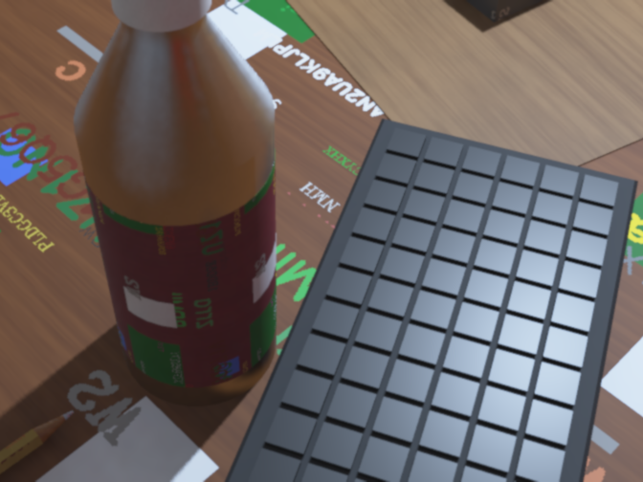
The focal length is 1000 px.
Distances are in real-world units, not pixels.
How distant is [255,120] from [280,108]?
0.21 m

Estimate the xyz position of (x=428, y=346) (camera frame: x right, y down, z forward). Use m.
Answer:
(0.045, 0.044, 0.420)

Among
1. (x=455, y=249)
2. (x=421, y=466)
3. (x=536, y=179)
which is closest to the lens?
(x=421, y=466)

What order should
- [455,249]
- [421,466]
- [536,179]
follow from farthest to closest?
[536,179], [455,249], [421,466]

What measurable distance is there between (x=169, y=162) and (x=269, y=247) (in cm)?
7.2

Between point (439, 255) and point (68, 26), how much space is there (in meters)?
0.27

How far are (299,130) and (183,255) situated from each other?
0.651ft

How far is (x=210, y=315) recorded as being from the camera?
0.37m

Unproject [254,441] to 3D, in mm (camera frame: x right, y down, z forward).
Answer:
(-26, 79, 392)

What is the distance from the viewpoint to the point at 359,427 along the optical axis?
0.40 metres

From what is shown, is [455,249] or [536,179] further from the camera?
[536,179]

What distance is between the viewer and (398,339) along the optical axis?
42.5 centimetres

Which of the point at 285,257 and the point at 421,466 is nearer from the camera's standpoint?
the point at 421,466

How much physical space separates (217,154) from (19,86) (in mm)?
268

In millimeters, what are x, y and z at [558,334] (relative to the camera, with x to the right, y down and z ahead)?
(100, 39, 426)

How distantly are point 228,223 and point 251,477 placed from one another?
0.10 metres

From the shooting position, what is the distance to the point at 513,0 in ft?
1.91

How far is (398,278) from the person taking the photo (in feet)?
1.45

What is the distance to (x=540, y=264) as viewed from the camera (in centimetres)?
45.0

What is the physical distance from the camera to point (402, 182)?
0.48m

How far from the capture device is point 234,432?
410mm

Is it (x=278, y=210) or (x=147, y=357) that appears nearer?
(x=147, y=357)

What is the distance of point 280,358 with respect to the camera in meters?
0.42
